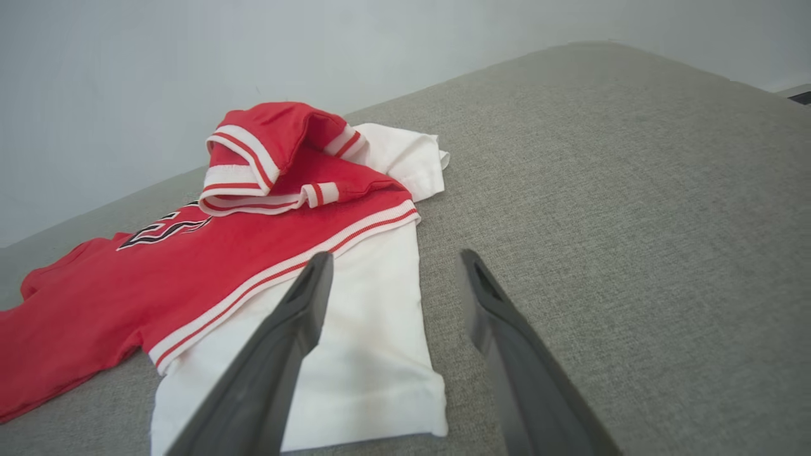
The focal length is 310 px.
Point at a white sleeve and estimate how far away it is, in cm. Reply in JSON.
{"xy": [401, 152], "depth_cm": 19.4}
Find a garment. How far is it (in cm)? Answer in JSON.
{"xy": [370, 387], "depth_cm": 13.2}
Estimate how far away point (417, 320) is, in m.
0.145
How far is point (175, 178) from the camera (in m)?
0.351
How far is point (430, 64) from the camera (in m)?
0.506
